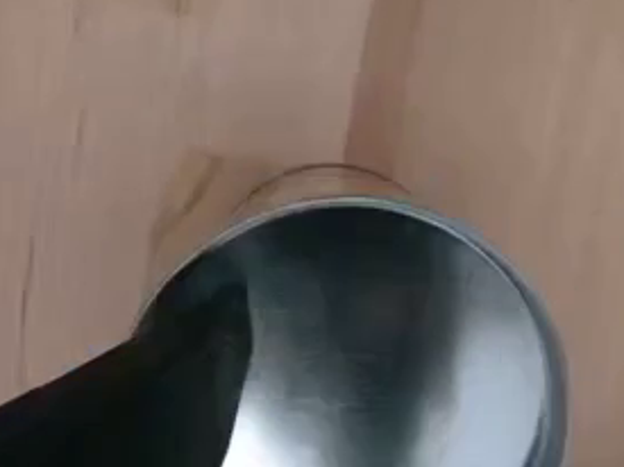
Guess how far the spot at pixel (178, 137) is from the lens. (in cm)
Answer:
Close to 19.8 centimeters.
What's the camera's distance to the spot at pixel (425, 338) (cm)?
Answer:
Its depth is about 11.3 centimeters.
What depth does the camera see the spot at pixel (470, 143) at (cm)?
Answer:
Estimated at 19.8 centimeters.
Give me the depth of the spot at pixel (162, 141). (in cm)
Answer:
I'd estimate 19.9 centimeters.
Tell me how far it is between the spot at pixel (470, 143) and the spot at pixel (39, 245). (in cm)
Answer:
roughly 11.7 centimeters
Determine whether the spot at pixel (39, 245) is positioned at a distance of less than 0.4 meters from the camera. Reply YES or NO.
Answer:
YES
